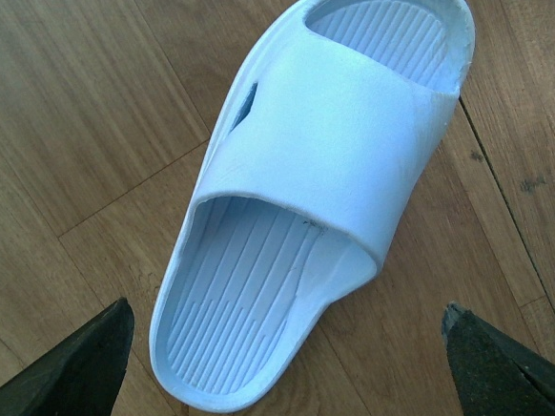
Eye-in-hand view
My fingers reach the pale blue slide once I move 0.03 m to the right, 0.04 m up and 0.08 m forward.
